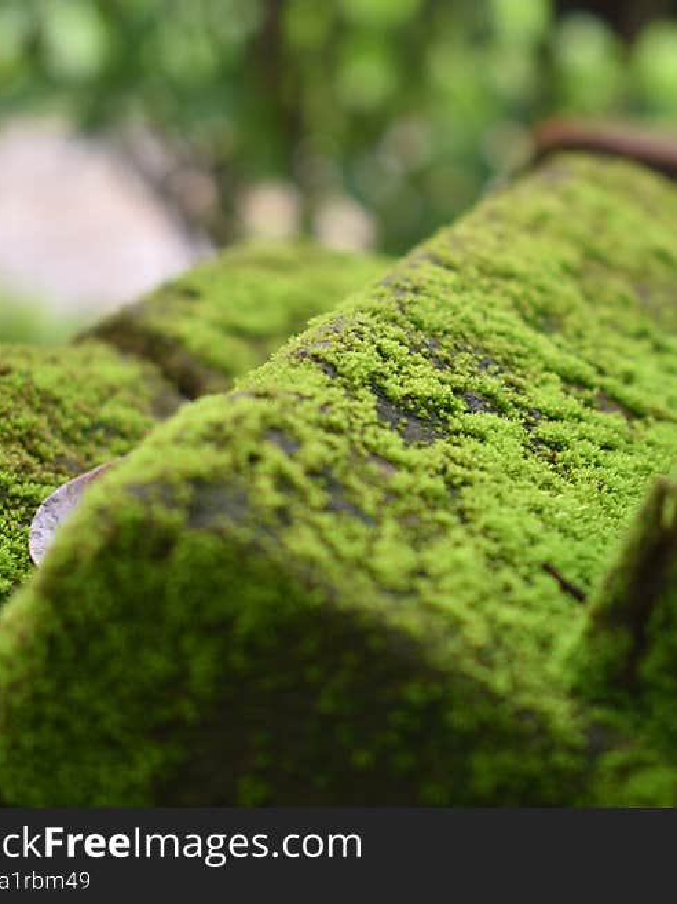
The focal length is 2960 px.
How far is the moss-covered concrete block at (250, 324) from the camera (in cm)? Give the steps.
Edge pixels: (84, 335), (390, 259)
Physical size ≈ 8.1 cm
Apparent size = √((390 − 84)² + (335 − 259)²) = 315 px
Depth = focal length × physical size ÷ apparent size = 2960 × 8.1 ÷ 315 = 76.1 cm
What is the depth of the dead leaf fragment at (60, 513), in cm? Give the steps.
Edge pixels: (111, 462), (34, 565)
Physical size ≈ 2.7 cm
Apparent size = √((111 − 34)² + (565 − 462)²) = 129 px
Depth = focal length × physical size ÷ apparent size = 2960 × 2.7 ÷ 129 = 62.0 cm
